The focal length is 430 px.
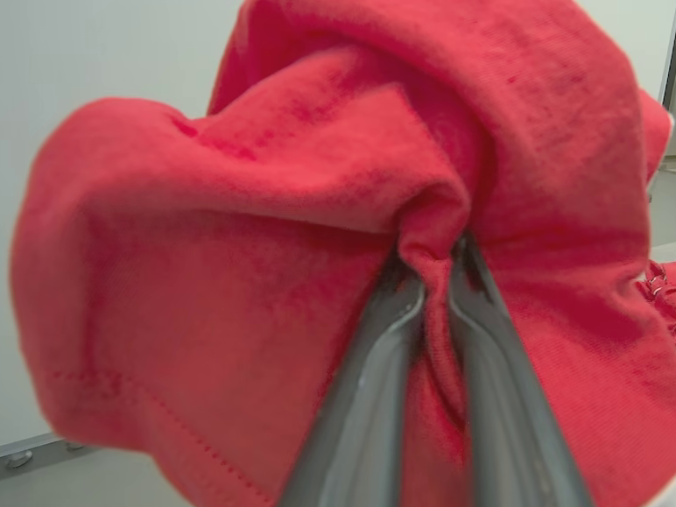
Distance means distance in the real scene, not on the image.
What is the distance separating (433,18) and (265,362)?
7.5cm

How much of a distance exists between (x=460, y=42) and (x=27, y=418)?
3.025 feet

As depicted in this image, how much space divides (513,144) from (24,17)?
740 millimetres

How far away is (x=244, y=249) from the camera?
83 mm

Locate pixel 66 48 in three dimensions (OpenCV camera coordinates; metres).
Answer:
(-0.368, -0.281, 0.627)

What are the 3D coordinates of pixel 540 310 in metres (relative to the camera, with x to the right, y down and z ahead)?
(0.044, 0.013, 0.088)

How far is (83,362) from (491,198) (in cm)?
8.4

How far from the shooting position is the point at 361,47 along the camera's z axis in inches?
3.27

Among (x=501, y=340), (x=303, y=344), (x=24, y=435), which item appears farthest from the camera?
(x=24, y=435)

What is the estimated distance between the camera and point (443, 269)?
7.9 cm

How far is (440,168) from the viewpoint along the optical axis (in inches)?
2.90

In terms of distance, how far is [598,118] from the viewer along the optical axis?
0.249ft

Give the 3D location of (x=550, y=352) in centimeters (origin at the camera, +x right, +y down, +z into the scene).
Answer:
(4.5, 2.1, 8.5)

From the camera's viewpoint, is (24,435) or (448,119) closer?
(448,119)

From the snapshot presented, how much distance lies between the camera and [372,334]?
7.3cm

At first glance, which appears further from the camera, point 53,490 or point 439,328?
point 53,490

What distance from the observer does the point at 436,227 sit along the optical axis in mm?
78

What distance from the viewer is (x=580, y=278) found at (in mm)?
85

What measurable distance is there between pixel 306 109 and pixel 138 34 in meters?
0.699

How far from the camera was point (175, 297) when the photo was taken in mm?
87

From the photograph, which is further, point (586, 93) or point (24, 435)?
point (24, 435)

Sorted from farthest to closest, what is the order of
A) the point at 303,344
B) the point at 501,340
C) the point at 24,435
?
the point at 24,435
the point at 303,344
the point at 501,340
